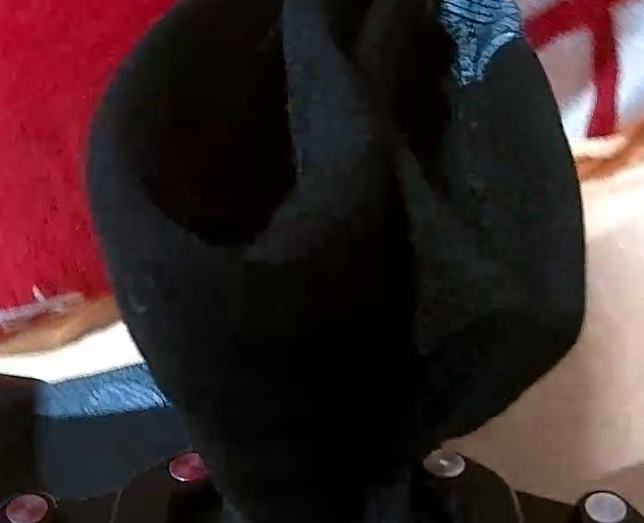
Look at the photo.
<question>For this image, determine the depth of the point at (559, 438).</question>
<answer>22.5 centimetres.</answer>
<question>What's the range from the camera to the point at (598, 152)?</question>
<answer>26.4 centimetres.</answer>
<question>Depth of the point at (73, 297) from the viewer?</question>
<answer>39.2 centimetres.</answer>
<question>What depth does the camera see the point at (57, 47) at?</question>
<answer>27.1 centimetres.</answer>
